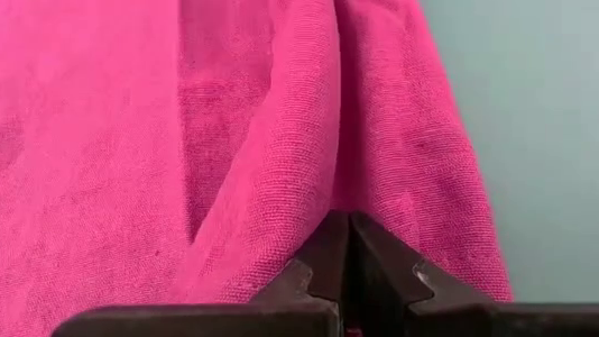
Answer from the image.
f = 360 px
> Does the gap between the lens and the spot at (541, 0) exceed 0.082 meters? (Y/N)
Y.
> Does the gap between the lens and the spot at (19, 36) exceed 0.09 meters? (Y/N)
Y.
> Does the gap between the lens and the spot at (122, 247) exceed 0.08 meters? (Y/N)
Y.
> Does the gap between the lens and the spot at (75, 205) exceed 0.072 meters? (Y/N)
Y.
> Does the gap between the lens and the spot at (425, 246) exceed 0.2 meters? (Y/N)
N.
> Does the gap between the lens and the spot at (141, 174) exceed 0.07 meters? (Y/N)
Y.
